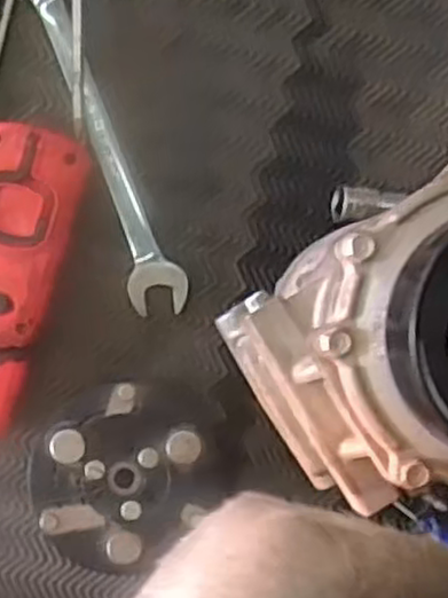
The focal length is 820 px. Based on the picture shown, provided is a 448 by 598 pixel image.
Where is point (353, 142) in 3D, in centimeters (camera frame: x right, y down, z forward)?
(7.2, -8.7, 48.1)

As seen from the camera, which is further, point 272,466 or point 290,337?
point 272,466

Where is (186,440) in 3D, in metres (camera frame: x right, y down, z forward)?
(-0.020, 0.075, 0.432)

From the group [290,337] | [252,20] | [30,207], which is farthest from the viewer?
[252,20]

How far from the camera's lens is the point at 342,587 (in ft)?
0.731

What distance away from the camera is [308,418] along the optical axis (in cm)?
35.4

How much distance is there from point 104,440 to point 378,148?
0.225 m

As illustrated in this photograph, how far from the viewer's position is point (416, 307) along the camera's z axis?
31.5cm

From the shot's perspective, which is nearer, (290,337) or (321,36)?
(290,337)

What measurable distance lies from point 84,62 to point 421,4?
189mm

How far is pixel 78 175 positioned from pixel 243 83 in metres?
0.106

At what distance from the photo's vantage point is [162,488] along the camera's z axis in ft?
1.428

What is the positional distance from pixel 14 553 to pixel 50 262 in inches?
6.34

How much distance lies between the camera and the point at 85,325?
44.0cm

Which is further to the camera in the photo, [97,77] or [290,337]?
[97,77]

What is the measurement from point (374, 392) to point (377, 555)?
0.095 metres

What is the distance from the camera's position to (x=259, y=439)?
0.466m

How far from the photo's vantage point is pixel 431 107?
486mm

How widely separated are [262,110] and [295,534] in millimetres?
292

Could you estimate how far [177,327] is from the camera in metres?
0.457

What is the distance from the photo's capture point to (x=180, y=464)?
1.416 ft

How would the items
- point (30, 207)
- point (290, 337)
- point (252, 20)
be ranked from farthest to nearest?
point (252, 20), point (30, 207), point (290, 337)

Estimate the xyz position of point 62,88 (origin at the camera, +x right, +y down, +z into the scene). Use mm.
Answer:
(-87, -112, 444)
